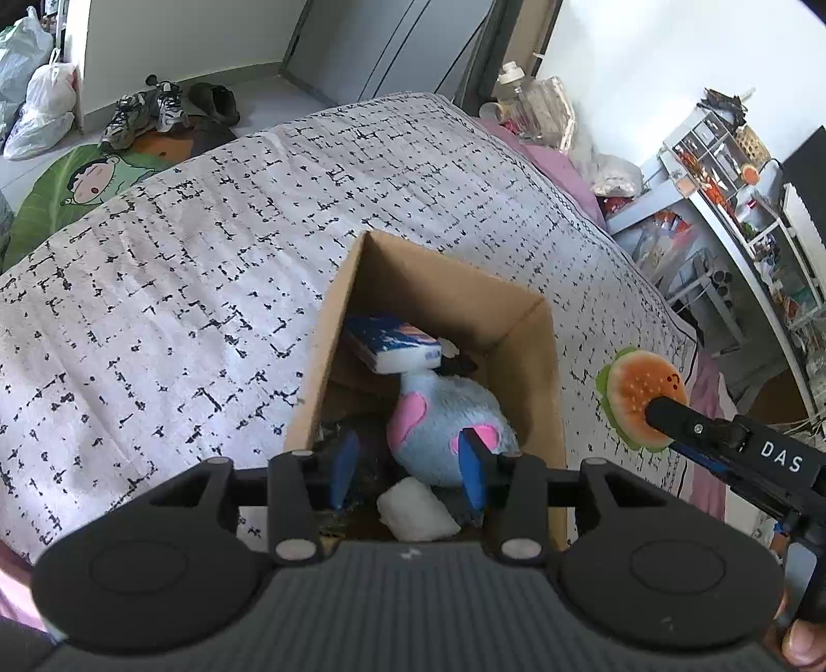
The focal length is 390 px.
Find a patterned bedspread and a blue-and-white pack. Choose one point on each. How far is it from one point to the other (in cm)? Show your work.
Patterned bedspread: at (181, 269), depth ~ 27.3 cm
Blue-and-white pack: at (393, 346), depth ~ 25.3 cm
Gap in the image plane ~ 18.8 cm
Depth gap = 27.3 - 25.3 = 2.0 cm
Total distance = sqrt(gap in the image plane**2 + depth gap**2) = sqrt(18.8**2 + 2.0**2) = 18.9 cm
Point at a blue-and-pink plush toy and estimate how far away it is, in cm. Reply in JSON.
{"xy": [449, 414], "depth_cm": 22.4}
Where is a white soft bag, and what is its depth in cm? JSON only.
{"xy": [415, 508], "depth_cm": 21.3}
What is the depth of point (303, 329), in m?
0.303
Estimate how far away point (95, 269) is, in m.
0.228
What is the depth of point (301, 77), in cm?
129.4
